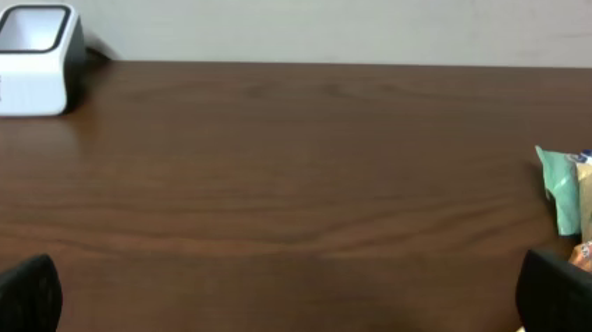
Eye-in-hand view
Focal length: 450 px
farther one between the spot at x=231, y=246 and the spot at x=252, y=64: spot at x=252, y=64
camera range to the spot at x=335, y=89 (millimeters): 545
estimated 3D distance, the spot at x=335, y=89 to the spot at x=231, y=246 (millimeters): 277
